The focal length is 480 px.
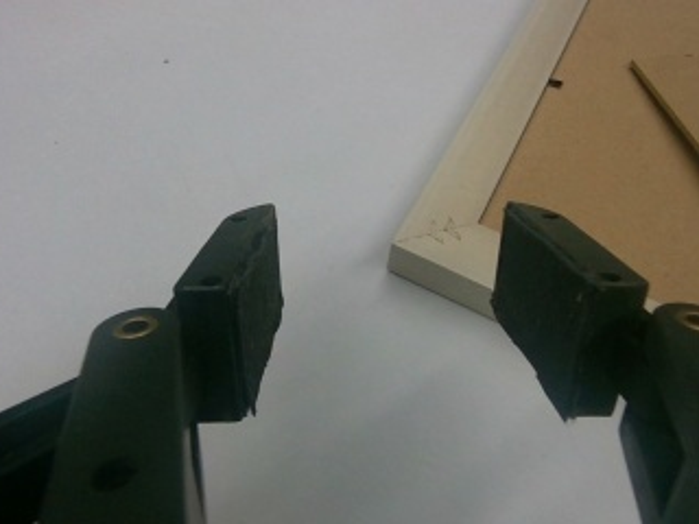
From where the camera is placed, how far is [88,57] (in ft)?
0.779

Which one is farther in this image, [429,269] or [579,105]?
[579,105]

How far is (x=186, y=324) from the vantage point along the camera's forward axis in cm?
7.7

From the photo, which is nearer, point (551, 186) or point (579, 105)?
point (551, 186)

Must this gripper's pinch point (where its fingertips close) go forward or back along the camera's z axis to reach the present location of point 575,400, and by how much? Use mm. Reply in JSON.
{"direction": "back", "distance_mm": 25}

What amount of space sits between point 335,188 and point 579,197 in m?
0.103

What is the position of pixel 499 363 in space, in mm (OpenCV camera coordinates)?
(51, 35, 161)

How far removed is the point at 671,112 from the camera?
0.214 m

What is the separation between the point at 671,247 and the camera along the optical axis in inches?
7.30

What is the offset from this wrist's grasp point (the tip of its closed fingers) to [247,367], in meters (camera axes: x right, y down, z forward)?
(-0.025, 0.023, -0.025)

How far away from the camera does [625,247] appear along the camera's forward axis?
0.605 feet

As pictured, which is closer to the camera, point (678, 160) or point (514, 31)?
point (678, 160)

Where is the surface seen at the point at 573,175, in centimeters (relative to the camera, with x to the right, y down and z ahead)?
(9.7, -3.7, 20.2)

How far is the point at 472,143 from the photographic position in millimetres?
198

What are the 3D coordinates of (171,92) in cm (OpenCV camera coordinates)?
(-8.4, -8.0, 22.5)

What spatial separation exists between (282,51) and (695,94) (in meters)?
0.202

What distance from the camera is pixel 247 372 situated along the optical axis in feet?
0.270

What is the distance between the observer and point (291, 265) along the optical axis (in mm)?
179

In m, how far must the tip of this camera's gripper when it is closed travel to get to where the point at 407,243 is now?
0.063

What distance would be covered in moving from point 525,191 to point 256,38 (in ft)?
0.518

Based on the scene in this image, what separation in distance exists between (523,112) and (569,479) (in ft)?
0.493

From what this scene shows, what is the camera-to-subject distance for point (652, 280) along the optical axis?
0.177m

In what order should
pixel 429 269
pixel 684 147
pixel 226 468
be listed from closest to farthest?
pixel 226 468
pixel 429 269
pixel 684 147

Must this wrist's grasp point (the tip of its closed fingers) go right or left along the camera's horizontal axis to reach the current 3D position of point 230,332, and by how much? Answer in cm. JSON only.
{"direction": "left", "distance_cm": 2.6}

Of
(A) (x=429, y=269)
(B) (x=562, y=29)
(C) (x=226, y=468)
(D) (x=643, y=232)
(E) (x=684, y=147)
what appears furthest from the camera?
(B) (x=562, y=29)

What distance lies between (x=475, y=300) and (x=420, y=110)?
0.334 feet
